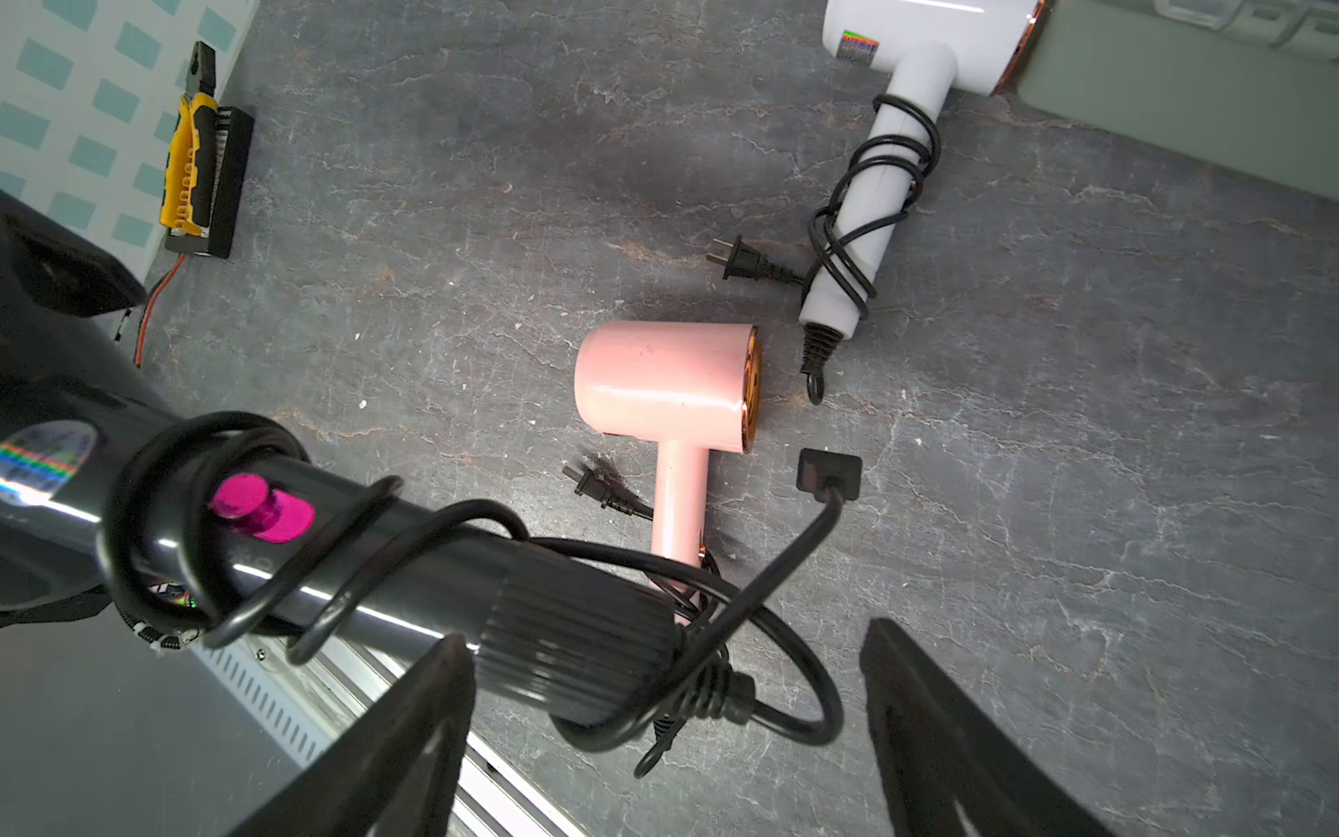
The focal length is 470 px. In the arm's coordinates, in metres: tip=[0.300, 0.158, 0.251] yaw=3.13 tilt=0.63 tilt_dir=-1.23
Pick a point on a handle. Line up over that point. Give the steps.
Handle: pixel (681, 460)
Going straight down, the gripper lands at: (746, 529)
Error right in the picture ≈ -0.038 m
Error up in the picture ≈ 0.044 m
Picture right, in the arm's axes = (cos(yaw), sin(yaw)) = (cos(3.13), sin(3.13)) = (-1.000, 0.012)
Picture up, in the arm's axes = (-sin(yaw), cos(yaw)) = (-0.012, -1.000)
Move = error right × picture right + error up × picture up = -0.038 × (-1.000, 0.012) + 0.044 × (-0.012, -1.000) = (0.037, -0.044) m
Target = tip + move = (0.300, 0.158) + (0.037, -0.044) = (0.337, 0.114) m
Length of the move = √(0.037² + (-0.044)²) = 0.057 m
Already lined up (within 0.02 m)? 0.057 ≥ 0.02, so no
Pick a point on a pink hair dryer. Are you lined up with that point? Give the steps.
Pink hair dryer: pixel (667, 379)
Going straight down, the gripper lands at: (746, 529)
Error right in the picture ≈ -0.040 m
Error up in the picture ≈ 0.088 m
Picture right, in the arm's axes = (cos(yaw), sin(yaw)) = (cos(3.13), sin(3.13)) = (-1.000, 0.012)
Picture up, in the arm's axes = (-sin(yaw), cos(yaw)) = (-0.012, -1.000)
Move = error right × picture right + error up × picture up = -0.040 × (-1.000, 0.012) + 0.088 × (-0.012, -1.000) = (0.039, -0.088) m
Target = tip + move = (0.300, 0.158) + (0.039, -0.088) = (0.339, 0.070) m
Length of the move = √(0.039² + (-0.088)²) = 0.096 m
Lined up (within 0.02 m)? 0.096 ≥ 0.02, so no
